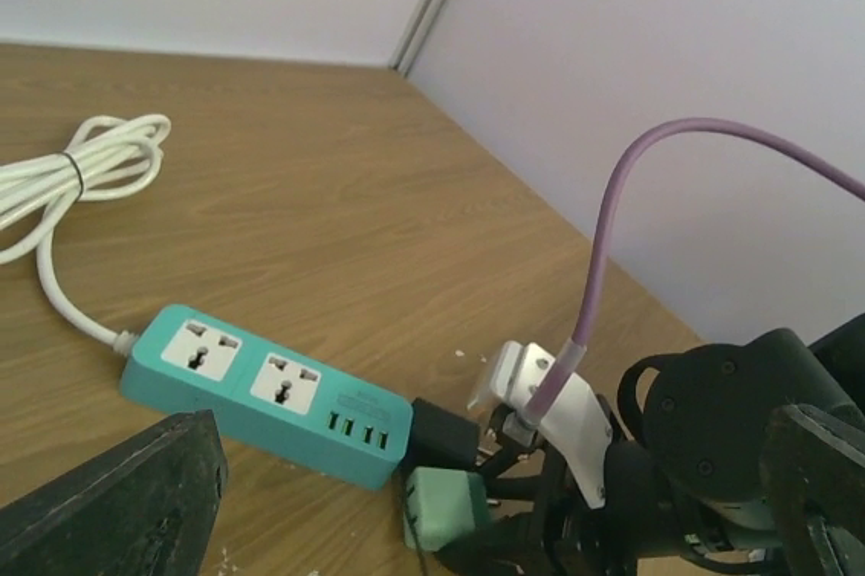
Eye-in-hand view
In this image, would the teal power strip be right or left of the green block at [447, 498]?
left
Relative to the green block at [447, 498], is the teal power strip up or down in the image?
up
